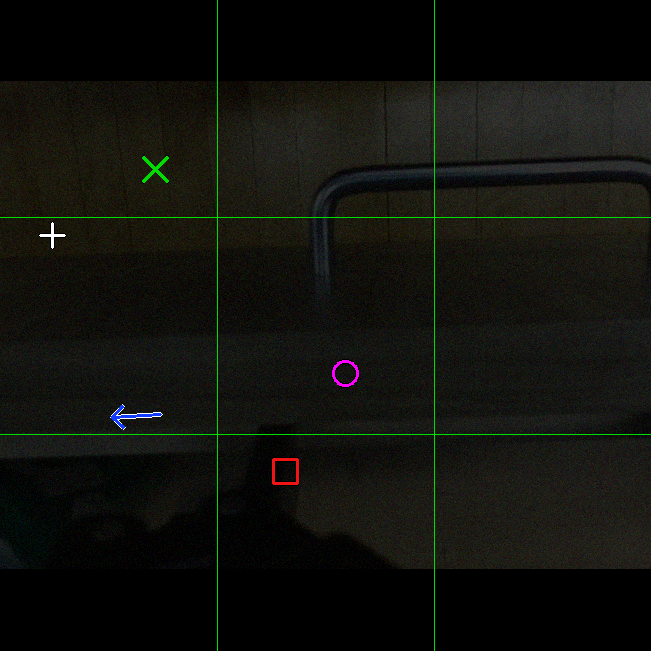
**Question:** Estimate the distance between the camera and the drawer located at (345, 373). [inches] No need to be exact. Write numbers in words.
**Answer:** six inches

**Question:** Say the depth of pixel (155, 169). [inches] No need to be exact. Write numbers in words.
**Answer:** thirty-seven inches

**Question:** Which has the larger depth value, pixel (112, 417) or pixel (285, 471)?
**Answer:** pixel (112, 417)

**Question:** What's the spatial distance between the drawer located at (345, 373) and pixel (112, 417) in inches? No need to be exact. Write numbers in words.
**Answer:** two inches

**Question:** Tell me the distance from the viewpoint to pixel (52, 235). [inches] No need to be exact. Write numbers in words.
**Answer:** thirty-eight inches

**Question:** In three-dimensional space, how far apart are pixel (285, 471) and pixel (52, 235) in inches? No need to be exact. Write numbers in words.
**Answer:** thirty-six inches

